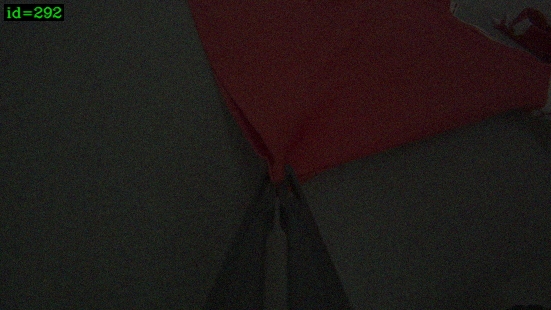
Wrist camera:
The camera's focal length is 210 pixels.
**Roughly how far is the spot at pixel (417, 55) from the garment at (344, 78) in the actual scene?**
3.9 inches

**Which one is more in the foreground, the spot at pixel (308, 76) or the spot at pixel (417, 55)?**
the spot at pixel (308, 76)

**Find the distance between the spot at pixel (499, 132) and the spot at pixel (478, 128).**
1.0 inches

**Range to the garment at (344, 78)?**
7.6 inches

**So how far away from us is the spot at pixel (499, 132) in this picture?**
7.5 inches

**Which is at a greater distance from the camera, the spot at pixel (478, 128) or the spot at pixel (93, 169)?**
the spot at pixel (478, 128)

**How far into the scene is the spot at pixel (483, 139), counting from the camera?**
7.2 inches

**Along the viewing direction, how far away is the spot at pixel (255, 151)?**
5.4 inches

